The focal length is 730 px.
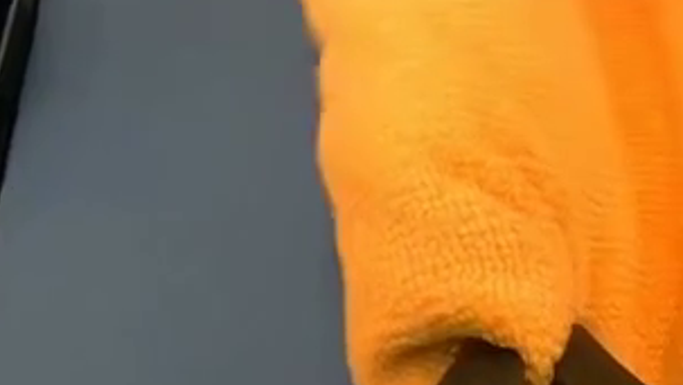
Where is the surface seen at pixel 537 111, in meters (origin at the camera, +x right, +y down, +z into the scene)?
(0.031, -0.013, 0.114)

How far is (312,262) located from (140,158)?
5.3 centimetres

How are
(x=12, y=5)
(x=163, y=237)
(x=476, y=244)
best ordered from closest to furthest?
1. (x=476, y=244)
2. (x=163, y=237)
3. (x=12, y=5)

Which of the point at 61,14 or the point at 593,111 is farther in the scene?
the point at 61,14

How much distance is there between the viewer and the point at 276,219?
0.147 m

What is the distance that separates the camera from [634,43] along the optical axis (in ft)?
0.452

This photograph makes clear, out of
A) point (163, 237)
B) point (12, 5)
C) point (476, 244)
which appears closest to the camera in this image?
point (476, 244)

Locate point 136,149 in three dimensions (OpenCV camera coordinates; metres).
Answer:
(-0.045, -0.009, 0.171)

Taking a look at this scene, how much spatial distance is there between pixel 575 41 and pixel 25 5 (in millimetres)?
154

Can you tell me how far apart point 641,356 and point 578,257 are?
0.70 inches

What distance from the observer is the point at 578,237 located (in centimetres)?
10.5

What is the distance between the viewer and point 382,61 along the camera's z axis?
0.118m

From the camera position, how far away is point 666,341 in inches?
4.02

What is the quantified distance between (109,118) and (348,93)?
0.273 ft

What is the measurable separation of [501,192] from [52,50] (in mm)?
143

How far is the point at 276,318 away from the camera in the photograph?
134mm

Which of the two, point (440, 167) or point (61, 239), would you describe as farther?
point (61, 239)

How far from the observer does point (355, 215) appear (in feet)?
0.356

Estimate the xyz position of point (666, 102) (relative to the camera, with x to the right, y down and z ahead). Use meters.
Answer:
(0.060, -0.017, 0.128)

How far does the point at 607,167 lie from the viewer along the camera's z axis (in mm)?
117

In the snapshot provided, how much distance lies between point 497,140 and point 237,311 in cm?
5.9

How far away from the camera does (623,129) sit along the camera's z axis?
12.7 cm
